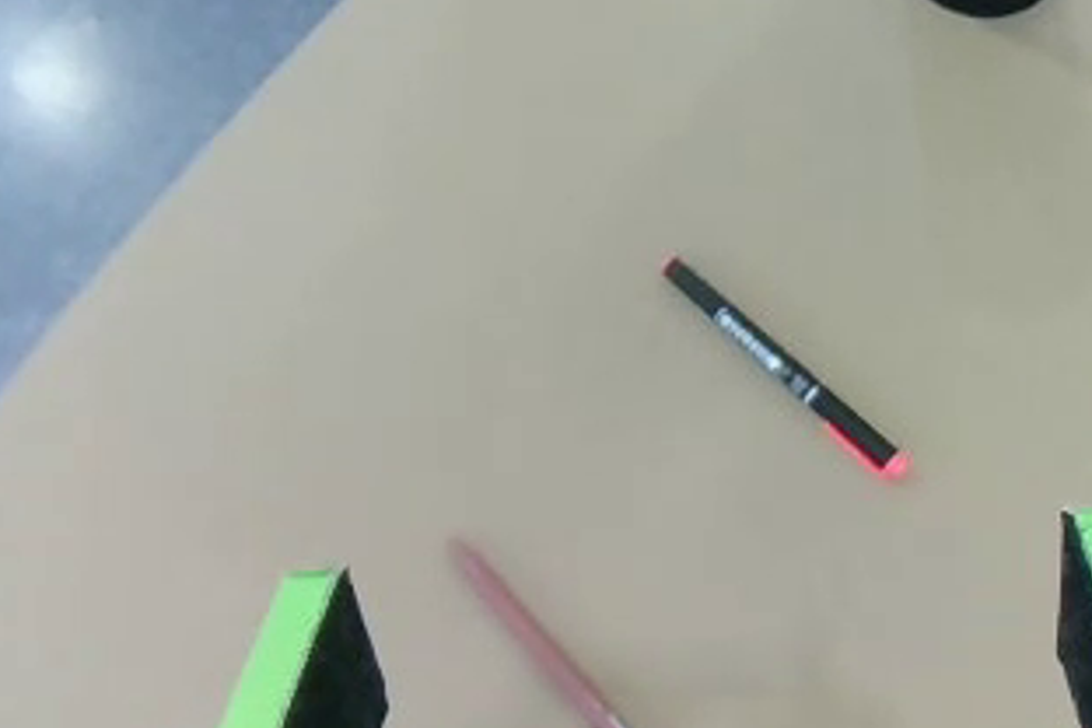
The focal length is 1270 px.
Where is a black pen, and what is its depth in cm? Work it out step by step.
Location: (785, 369)
Edge pixels: (663, 267), (901, 474)
Span in pixels = √((901 - 663)² + (474 - 267)²) = 315 px
Physical span ≈ 13.5 cm
Depth = focal length · physical span / span in pixels = 1270 · 13.5 / 315 = 54.4 cm
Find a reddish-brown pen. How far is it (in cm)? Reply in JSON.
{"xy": [572, 673], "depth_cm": 49.0}
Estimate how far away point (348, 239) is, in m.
0.572
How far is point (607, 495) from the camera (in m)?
0.522
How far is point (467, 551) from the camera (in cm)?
51.4
